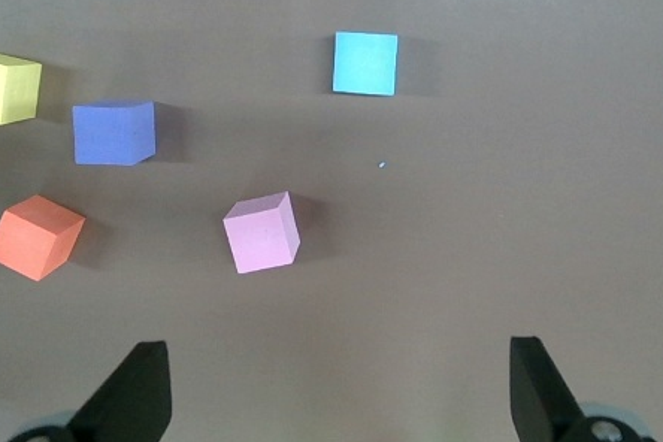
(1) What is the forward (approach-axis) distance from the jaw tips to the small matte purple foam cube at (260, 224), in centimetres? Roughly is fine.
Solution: Approximately 42 centimetres.
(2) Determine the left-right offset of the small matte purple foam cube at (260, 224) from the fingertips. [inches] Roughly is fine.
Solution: About 4 inches left, I think.
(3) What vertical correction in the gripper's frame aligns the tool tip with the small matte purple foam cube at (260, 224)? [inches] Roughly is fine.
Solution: You'd move 3 inches down.
